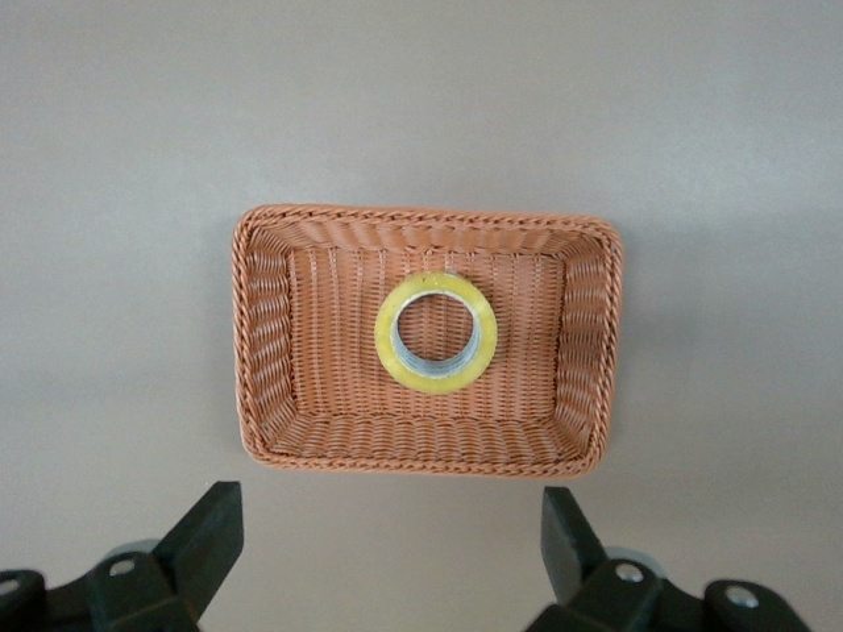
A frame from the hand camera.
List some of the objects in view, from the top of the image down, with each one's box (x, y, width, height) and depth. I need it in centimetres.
- brown wicker basket: [233, 205, 389, 272]; 51.0 cm
- yellow tape roll: [375, 273, 123, 121]; 47.7 cm

